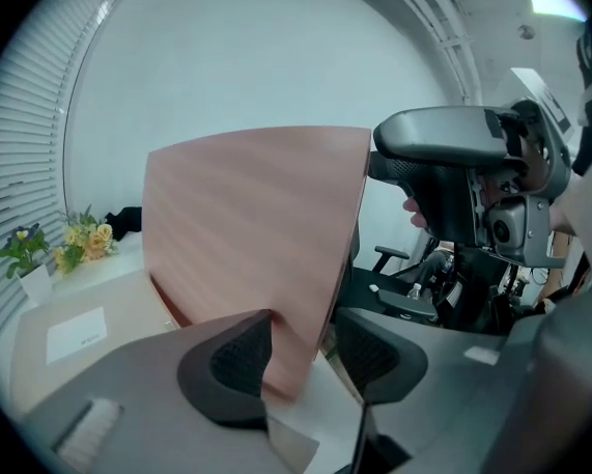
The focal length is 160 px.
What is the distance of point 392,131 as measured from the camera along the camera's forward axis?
0.057 m

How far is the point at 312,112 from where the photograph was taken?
2.210ft

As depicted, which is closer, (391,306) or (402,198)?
(391,306)

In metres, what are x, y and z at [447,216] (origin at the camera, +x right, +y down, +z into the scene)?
(0.125, -0.016, 0.096)

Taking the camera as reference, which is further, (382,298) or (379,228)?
(379,228)

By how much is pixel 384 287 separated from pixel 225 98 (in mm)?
1290

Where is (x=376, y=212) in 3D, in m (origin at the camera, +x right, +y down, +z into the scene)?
(0.597, -0.183, 1.059)

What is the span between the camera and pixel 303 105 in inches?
25.26

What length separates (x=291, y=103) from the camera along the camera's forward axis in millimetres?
618

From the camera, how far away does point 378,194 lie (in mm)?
1019

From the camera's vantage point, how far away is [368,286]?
33.87 inches

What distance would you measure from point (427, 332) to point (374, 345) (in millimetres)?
28

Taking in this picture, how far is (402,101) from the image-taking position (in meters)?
0.874

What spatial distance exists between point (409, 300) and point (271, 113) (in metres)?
0.970

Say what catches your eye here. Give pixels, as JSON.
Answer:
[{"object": "tan binder", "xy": [68, 332]}]

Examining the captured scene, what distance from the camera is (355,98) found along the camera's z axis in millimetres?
723

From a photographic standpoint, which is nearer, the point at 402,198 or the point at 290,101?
the point at 290,101

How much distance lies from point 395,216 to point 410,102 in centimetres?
107.7
